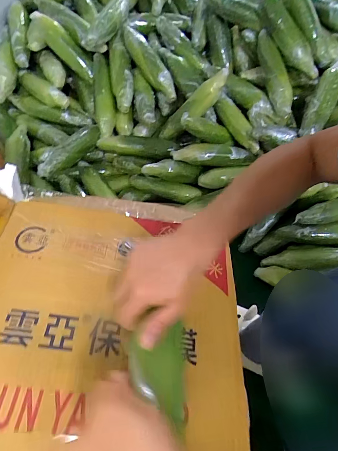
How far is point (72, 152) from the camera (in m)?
0.70
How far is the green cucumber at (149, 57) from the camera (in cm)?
77.6
